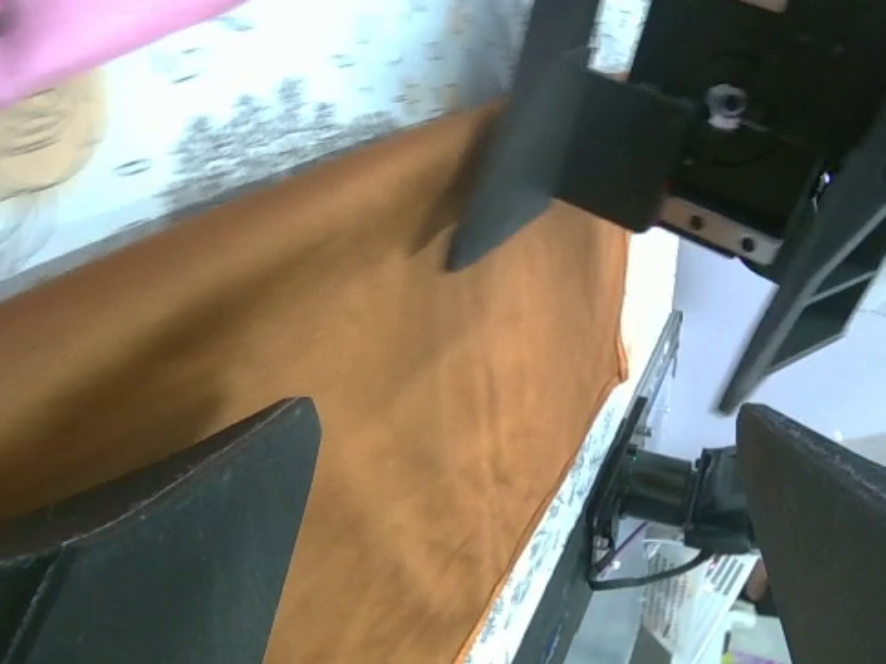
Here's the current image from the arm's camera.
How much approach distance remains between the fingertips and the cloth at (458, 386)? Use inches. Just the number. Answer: 2.9
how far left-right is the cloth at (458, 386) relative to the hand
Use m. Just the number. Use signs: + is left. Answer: +0.026
